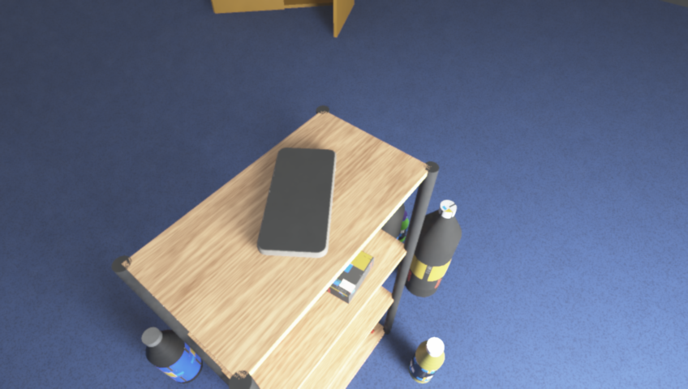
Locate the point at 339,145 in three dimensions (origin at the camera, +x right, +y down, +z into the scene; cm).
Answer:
(-0.5, -6.0, 46.4)

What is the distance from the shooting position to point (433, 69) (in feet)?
5.047

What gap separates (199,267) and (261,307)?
0.075 m

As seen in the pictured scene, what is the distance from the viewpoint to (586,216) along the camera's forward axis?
1.081 meters

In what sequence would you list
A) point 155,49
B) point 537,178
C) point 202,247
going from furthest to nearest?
point 155,49 > point 537,178 > point 202,247

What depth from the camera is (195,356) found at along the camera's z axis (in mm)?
785

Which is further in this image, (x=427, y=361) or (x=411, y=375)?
(x=411, y=375)

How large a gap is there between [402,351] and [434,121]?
802mm

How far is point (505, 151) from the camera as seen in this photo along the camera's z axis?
124.3 cm

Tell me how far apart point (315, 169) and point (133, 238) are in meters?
0.817

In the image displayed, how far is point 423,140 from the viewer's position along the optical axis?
1.274 m

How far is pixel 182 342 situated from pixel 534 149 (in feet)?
3.803

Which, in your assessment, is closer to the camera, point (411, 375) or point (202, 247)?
point (202, 247)

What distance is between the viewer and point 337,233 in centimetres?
38.3

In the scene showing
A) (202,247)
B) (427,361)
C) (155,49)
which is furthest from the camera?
(155,49)

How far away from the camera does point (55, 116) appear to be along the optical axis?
4.394ft

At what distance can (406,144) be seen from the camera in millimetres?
1261

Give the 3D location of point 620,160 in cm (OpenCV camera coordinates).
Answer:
(89.3, -11.1, 122.3)

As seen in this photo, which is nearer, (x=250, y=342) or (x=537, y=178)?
(x=250, y=342)

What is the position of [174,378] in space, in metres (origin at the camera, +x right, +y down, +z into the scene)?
(-0.343, 0.371, 0.765)

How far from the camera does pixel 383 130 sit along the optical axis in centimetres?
130.3

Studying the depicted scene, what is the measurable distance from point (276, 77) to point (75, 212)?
2.717ft

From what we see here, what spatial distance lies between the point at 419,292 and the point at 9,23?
2.181 metres
